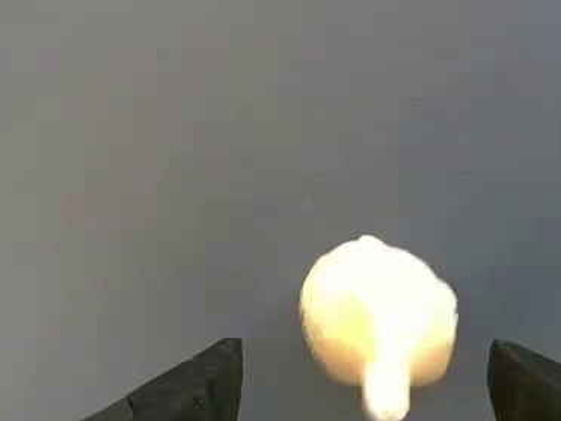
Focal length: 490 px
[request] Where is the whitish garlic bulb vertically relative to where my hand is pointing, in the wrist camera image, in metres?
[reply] 0.016 m up.
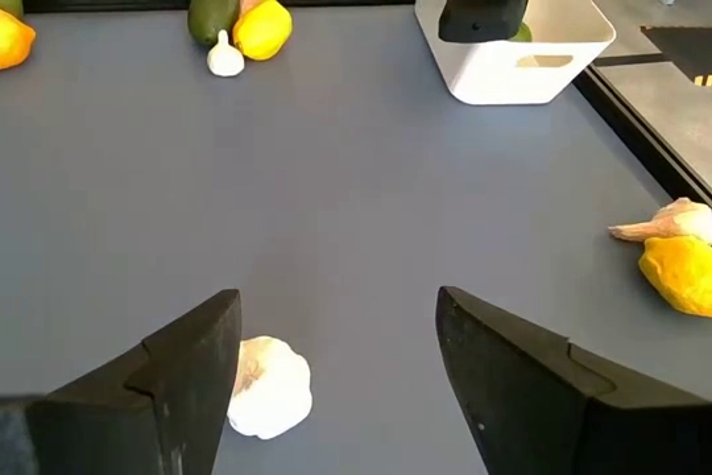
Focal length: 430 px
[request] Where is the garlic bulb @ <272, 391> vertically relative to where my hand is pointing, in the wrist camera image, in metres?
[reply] 0.109 m down.
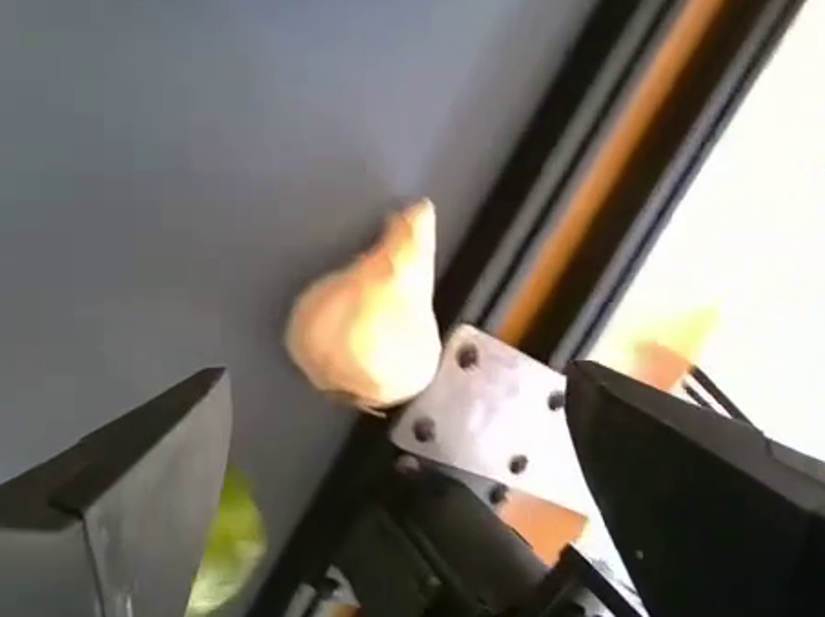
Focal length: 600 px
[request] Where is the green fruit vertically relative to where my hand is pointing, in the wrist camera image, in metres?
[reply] 0.078 m down.
